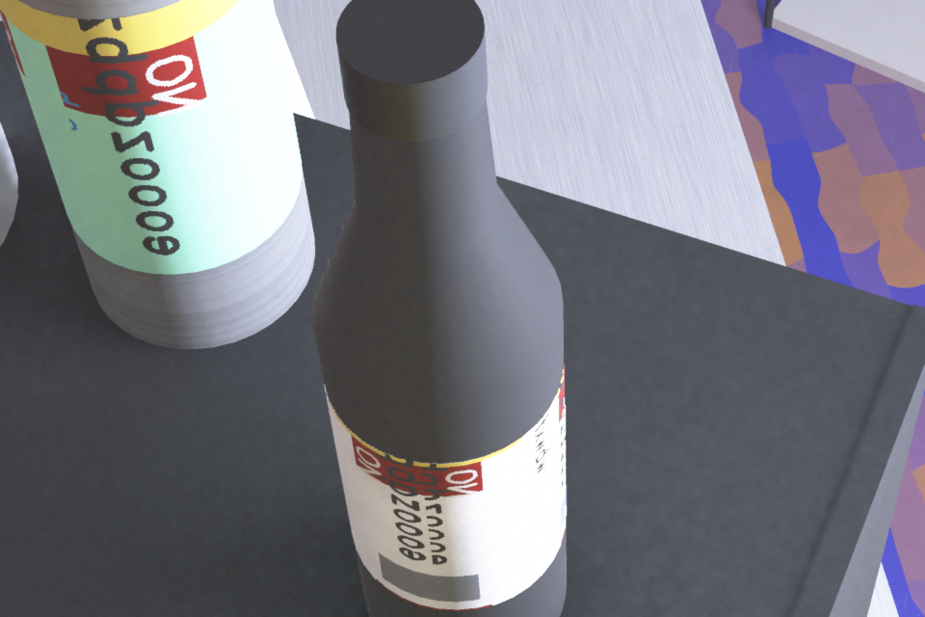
How far does the point at 737,531 lie from the point of view of this shot, in cm? 58.1 cm
camera to the bottle at 440,335 distance pls
(Unit: cm) 43.5 cm
which one closer to camera, the point at 922,422 or the point at 866,455? The point at 866,455
Kindly provide the distance between the bottle at 440,335 and the point at 73,44. (Unit: cm) 15.2 cm
How far off is the point at 737,531 from the point at 866,455, in cm? 4.8 cm
Could you check if the point at 858,400 is closer to the camera than 30 cm? Return a boolean. False
